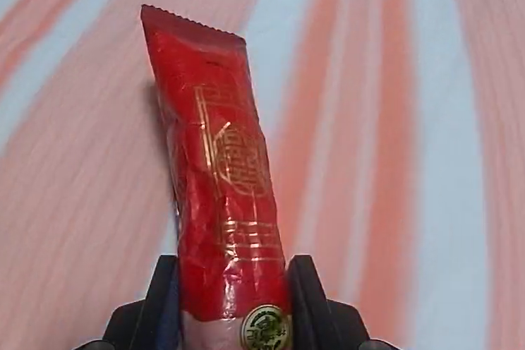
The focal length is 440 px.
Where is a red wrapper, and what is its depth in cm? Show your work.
Pixel: (224, 180)
Opposite edges: (174, 201), (273, 191)
Size in the image = √((273 - 174)² + (201 - 191)²) = 100 px
Physical size ≈ 2.8 cm
Distance = focal length · physical size / size in the image = 440 · 2.8 / 100 = 12.3 cm
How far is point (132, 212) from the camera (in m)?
0.145
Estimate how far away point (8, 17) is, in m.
0.225
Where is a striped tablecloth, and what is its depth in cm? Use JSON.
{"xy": [483, 130], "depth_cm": 14.9}
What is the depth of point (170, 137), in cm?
13.0
